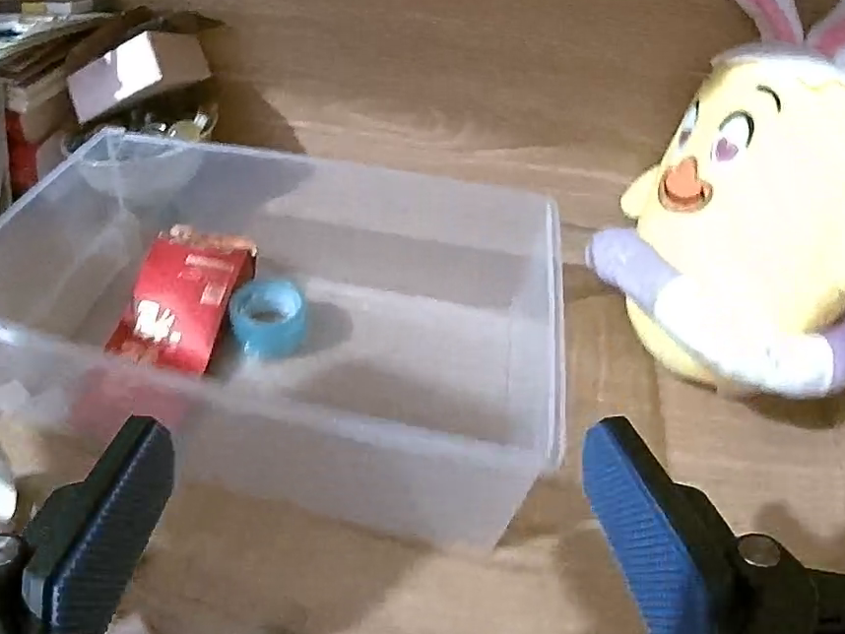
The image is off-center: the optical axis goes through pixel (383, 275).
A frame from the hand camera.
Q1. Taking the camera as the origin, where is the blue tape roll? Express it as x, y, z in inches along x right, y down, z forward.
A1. [-2.1, 1.0, 12.2]

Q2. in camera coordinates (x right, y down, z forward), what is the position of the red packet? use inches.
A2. [-3.8, 0.7, 11.7]

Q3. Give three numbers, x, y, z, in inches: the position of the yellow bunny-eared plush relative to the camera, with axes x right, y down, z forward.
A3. [6.6, -0.7, 8.6]

